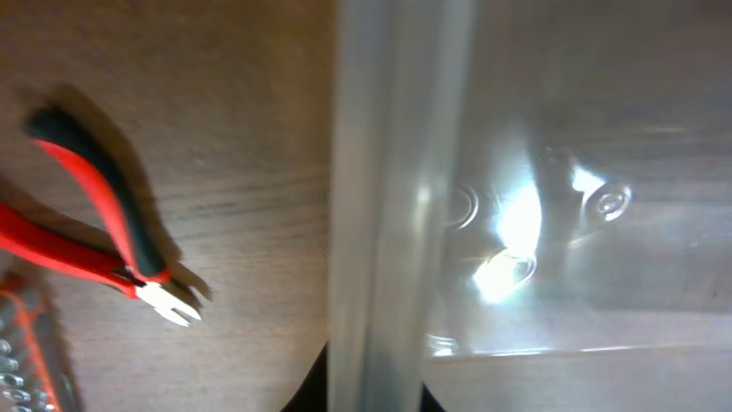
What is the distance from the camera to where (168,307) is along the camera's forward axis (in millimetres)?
179

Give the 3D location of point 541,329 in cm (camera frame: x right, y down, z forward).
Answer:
(9.1, 6.4, 19.2)

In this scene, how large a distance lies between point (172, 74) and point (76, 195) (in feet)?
0.244

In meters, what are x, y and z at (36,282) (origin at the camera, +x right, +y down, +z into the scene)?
(-0.166, 0.038, 0.185)

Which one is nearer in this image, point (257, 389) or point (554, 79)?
point (554, 79)

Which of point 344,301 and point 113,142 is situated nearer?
point 113,142

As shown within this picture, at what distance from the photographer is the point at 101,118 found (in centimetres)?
14.4

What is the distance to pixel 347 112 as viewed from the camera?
0.144m

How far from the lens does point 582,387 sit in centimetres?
21.5

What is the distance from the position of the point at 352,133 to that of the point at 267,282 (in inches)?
3.37

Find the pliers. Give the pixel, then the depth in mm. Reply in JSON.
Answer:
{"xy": [118, 218], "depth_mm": 152}

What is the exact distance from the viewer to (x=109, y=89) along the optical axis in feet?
0.455

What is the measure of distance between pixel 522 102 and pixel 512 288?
0.090 m

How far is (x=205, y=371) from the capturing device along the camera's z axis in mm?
214

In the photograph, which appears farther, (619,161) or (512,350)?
(512,350)

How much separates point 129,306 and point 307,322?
9.2cm

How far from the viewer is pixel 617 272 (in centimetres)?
17.5

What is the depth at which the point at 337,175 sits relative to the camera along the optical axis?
15.5cm
